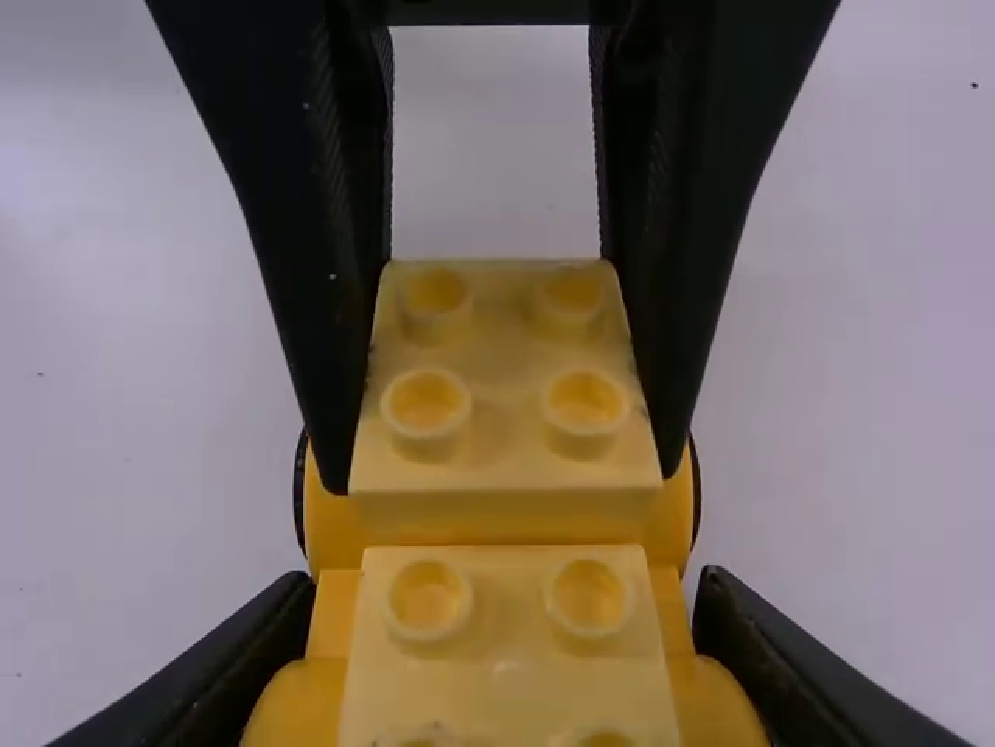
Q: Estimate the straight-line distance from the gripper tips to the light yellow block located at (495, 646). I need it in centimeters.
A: 3.6 cm
